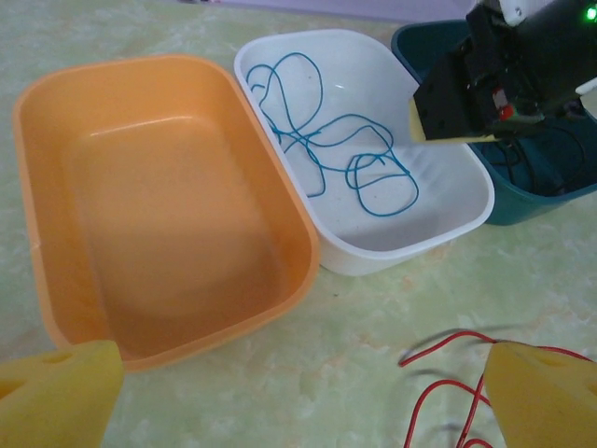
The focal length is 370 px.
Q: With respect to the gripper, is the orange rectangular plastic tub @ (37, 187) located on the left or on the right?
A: Left
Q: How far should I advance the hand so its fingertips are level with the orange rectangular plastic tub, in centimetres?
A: 14.7 centimeters
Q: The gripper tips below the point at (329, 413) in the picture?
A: No
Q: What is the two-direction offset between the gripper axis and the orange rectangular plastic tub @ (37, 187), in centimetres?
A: 17.5 centimeters left, 2.2 centimeters down
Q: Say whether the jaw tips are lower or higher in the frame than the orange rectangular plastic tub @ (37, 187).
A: Lower
